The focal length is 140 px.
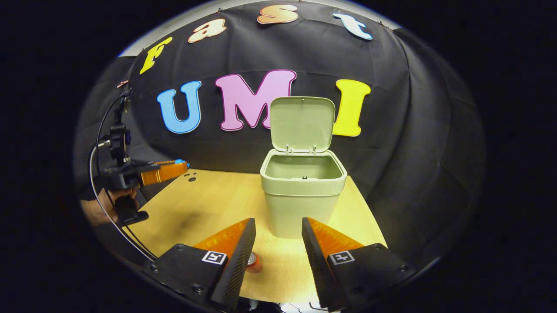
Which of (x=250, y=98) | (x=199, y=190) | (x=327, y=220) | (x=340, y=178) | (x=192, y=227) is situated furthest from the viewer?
(x=199, y=190)

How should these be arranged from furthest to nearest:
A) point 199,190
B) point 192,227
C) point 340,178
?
point 199,190 → point 192,227 → point 340,178

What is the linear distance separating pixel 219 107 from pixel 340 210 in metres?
0.73

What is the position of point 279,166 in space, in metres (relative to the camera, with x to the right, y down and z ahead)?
(0.005, 0.023, 0.491)

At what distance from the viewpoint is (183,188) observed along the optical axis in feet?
2.15

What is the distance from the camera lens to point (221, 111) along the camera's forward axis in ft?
1.83

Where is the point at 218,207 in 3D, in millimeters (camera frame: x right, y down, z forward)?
(-264, 231, 546)

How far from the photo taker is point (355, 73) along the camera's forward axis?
1.302ft

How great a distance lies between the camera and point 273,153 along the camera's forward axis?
43.6cm

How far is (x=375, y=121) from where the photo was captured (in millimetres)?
504

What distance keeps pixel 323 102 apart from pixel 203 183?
749 millimetres

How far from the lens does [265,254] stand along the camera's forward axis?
0.33 m

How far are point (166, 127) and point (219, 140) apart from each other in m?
0.36

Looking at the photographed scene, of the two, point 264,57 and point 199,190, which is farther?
point 199,190

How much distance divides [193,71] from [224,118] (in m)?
0.34

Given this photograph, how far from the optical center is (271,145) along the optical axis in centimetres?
65.1

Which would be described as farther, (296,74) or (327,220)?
(296,74)

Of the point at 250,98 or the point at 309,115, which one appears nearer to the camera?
the point at 309,115

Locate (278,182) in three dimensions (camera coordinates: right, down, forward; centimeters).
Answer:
(0.0, 5.0, 28.0)

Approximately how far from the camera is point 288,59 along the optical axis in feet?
1.34

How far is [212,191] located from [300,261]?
0.55 meters

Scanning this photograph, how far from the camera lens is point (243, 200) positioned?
593 mm

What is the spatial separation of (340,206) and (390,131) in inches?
19.08
